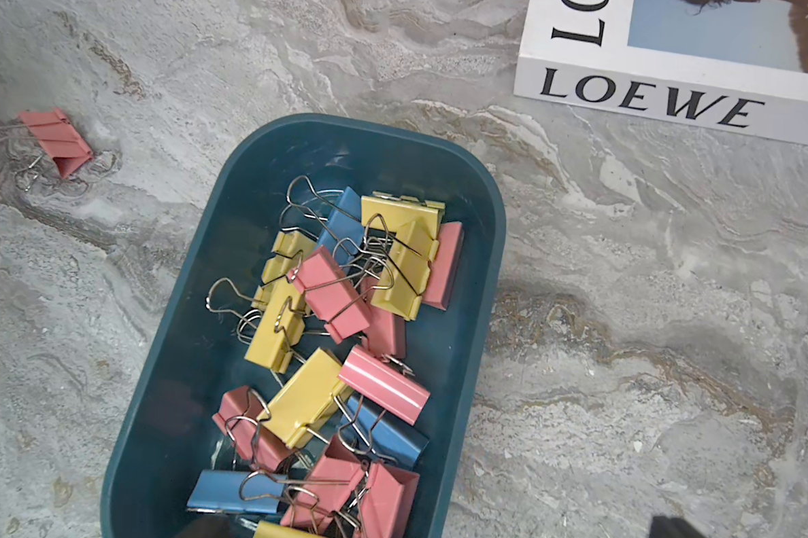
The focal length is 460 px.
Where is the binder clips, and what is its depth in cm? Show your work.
Location: (324, 367)
Edge pixels: (288, 381), (328, 417)
Size in pixels = √((328 − 288)² + (417 − 381)²) = 54 px
Actual size ≈ 3.0 cm
Depth = focal length × actual size ÷ size in pixels = 460 × 3.0 ÷ 54 = 25.6 cm
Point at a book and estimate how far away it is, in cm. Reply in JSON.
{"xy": [735, 22], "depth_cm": 29.1}
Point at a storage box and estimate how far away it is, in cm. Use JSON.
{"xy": [177, 387], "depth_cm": 25.2}
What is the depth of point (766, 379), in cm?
27.6
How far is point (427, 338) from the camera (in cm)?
29.3
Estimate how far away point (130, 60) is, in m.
0.37
